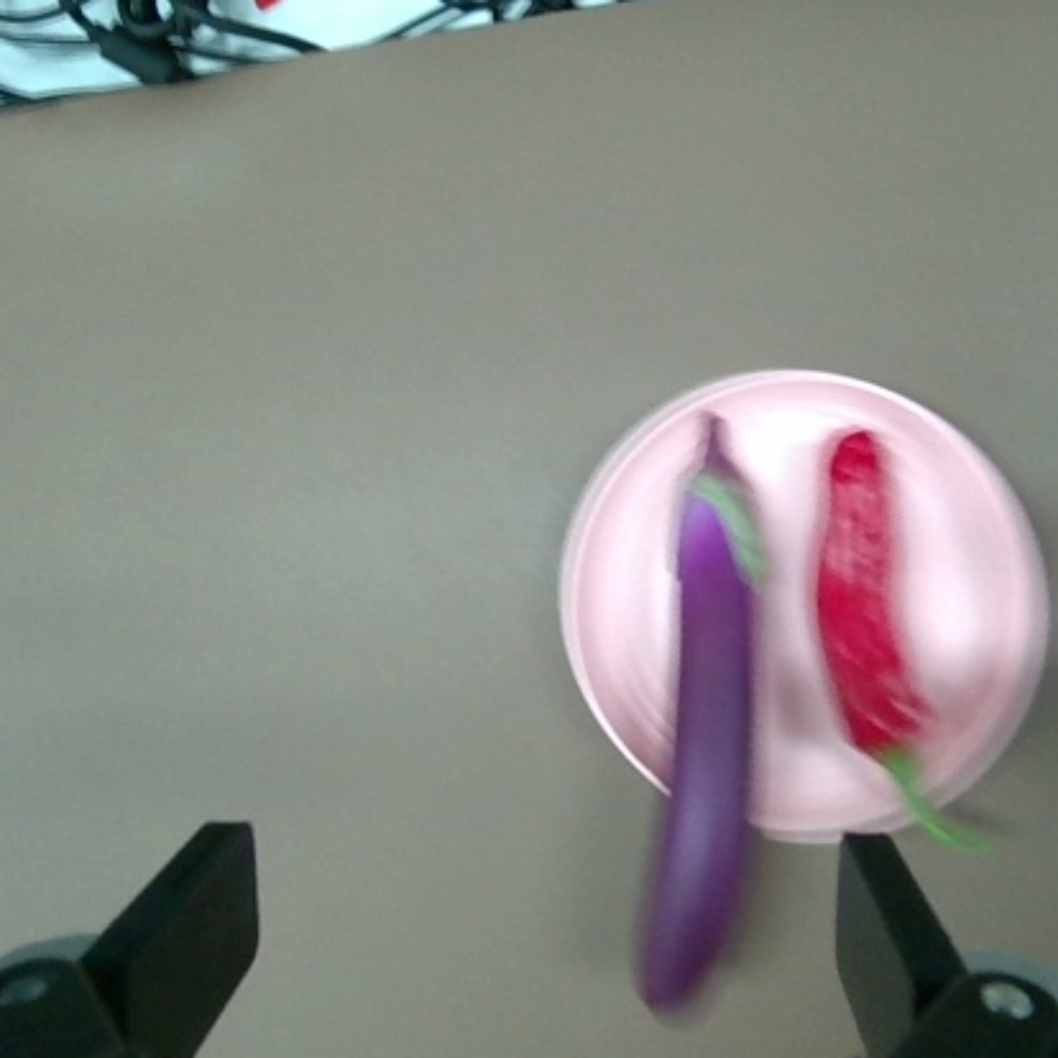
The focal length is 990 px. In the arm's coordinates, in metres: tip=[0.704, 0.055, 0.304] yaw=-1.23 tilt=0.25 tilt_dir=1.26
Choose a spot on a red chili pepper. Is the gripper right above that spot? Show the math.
Red chili pepper: at (885, 706)
Going straight down, the gripper lands at: (705, 702)
Offset right in the picture: about 0.072 m
Offset up in the picture: about -0.003 m
Picture right, in the arm's axes = (cos(yaw), sin(yaw)) = (cos(-1.23), sin(-1.23)) = (0.334, -0.942)
Picture up, in the arm's axes = (-sin(yaw), cos(yaw)) = (0.942, 0.334)
Move = offset right * picture right + offset up * picture up = 0.072 * (0.334, -0.942) + (-0.003) * (0.942, 0.334) = (0.021, -0.069) m
Target = tip + move = (0.704, 0.055) + (0.021, -0.069) = (0.725, -0.014) m
Distance to move = sqrt(0.021^2 + (-0.069)^2) = 0.072 m
Lined up (within 0.02 m)? 0.072 >= 0.02, so no
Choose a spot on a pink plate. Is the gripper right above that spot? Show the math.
Pink plate: at (969, 555)
Going straight down, the gripper lands at: (705, 702)
Offset right in the picture: about 0.110 m
Offset up in the picture: about 0.058 m
Picture right, in the arm's axes = (cos(yaw), sin(yaw)) = (cos(-1.23), sin(-1.23)) = (0.334, -0.942)
Picture up, in the arm's axes = (-sin(yaw), cos(yaw)) = (0.942, 0.334)
Move = offset right * picture right + offset up * picture up = 0.110 * (0.334, -0.942) + 0.058 * (0.942, 0.334) = (0.091, -0.084) m
Target = tip + move = (0.704, 0.055) + (0.091, -0.084) = (0.795, -0.029) m
Distance to move = sqrt(0.091^2 + (-0.084)^2) = 0.124 m
Lined up (within 0.02 m)? 0.124 >= 0.02, so no
